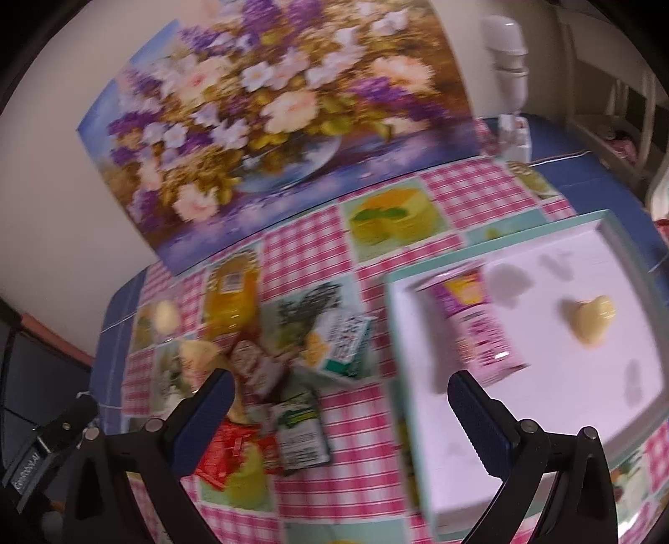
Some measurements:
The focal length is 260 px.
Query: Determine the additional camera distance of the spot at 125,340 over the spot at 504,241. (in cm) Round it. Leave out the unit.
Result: 22
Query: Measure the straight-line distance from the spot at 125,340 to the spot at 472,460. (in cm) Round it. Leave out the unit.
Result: 65
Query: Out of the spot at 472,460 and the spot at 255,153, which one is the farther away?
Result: spot at 255,153
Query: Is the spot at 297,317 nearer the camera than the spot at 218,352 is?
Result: Nope
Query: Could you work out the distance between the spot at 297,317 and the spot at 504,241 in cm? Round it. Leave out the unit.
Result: 23
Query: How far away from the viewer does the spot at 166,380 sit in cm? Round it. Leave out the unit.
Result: 32
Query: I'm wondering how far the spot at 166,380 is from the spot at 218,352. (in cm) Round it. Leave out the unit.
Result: 21
